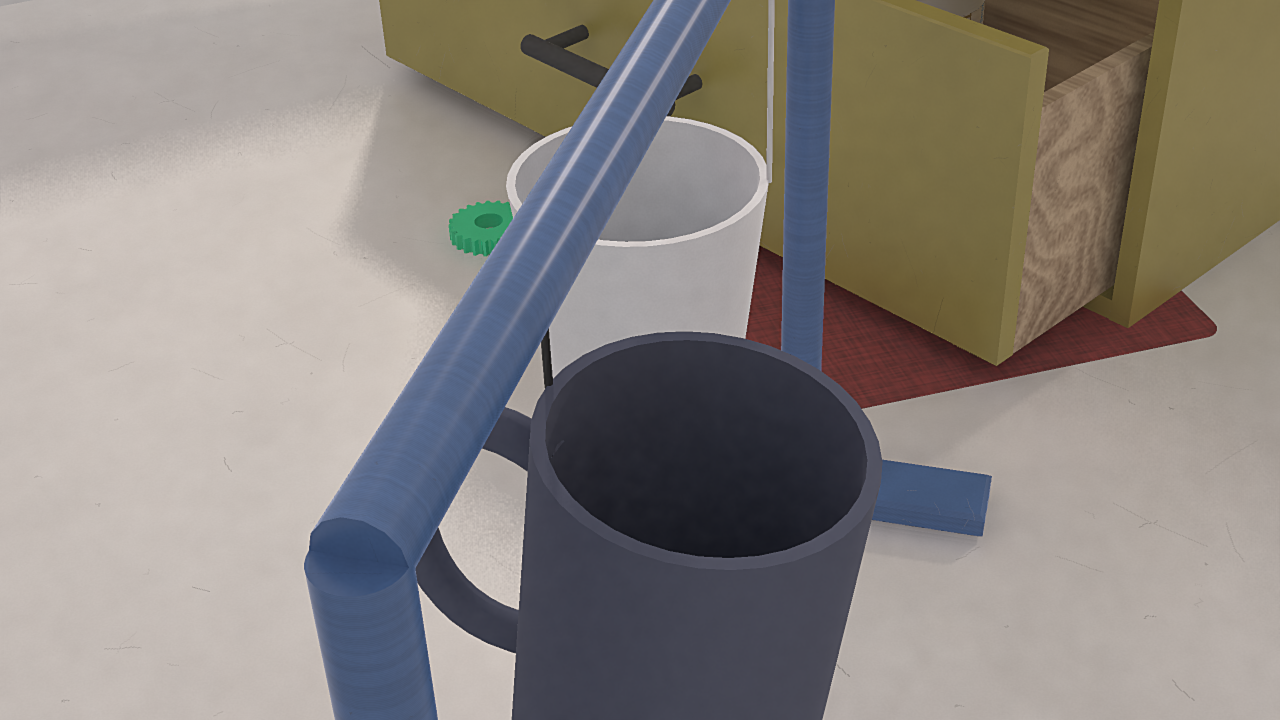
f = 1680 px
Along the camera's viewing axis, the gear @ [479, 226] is 0.90 m out.
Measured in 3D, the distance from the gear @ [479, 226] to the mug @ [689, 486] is 0.54 m.
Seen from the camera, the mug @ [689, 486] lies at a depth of 0.38 m.
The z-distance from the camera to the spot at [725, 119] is 0.83 m.
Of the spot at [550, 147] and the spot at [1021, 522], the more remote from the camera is the spot at [1021, 522].
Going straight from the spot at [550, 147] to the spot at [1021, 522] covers 0.26 m.
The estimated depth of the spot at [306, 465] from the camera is 0.75 m.
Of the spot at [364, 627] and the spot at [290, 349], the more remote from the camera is the spot at [290, 349].
